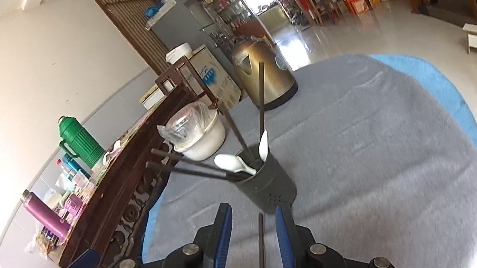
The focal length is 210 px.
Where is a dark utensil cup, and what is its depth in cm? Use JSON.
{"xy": [269, 189], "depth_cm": 31.5}
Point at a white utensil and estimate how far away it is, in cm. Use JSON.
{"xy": [229, 162], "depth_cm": 33.8}
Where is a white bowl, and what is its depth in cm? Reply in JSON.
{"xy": [210, 142], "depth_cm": 63.1}
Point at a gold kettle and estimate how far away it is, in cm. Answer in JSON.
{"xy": [250, 52], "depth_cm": 55.3}
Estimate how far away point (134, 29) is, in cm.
223.6
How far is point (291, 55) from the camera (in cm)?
302.8
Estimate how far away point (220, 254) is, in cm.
8.5
